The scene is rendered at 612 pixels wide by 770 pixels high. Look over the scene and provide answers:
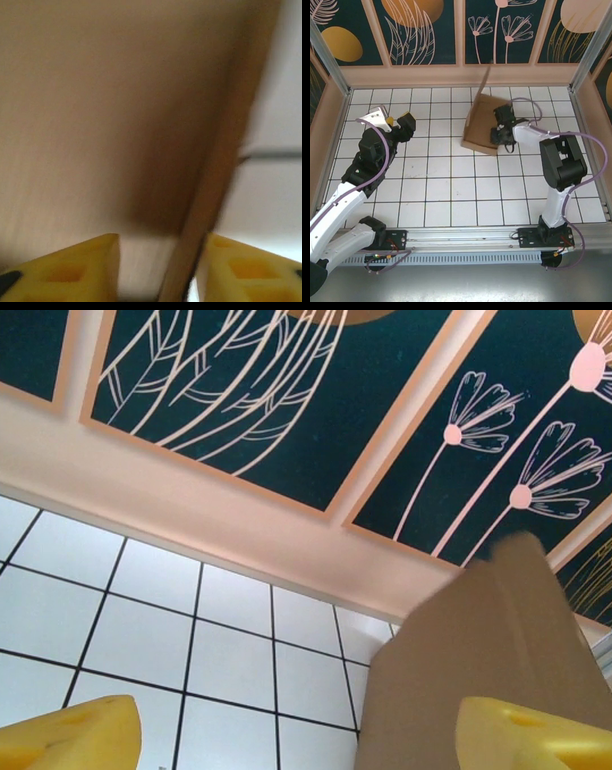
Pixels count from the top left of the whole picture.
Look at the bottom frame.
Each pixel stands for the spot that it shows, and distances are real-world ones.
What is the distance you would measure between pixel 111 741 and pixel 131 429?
497 millimetres

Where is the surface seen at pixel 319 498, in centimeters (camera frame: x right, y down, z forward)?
(1.8, -5.3, 59.5)

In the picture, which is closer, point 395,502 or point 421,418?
point 421,418

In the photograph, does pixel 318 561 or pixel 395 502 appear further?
pixel 318 561

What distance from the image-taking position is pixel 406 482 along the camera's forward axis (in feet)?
1.944

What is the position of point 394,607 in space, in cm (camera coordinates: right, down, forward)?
(14.0, 10.7, 71.7)

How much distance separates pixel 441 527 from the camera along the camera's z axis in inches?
25.26

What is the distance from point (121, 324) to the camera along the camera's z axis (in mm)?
452

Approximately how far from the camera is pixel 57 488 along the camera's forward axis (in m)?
0.547

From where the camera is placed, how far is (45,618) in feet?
1.365

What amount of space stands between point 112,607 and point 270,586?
0.217 metres

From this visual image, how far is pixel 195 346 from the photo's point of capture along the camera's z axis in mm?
471

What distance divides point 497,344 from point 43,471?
54.5 centimetres

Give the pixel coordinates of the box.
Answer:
[475, 677]

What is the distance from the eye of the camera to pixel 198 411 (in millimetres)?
512

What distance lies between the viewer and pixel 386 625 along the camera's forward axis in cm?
68.1

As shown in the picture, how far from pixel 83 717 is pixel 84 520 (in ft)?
1.701

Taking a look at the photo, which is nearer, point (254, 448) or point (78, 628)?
point (78, 628)

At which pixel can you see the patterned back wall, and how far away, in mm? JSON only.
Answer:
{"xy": [271, 371], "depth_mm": 493}
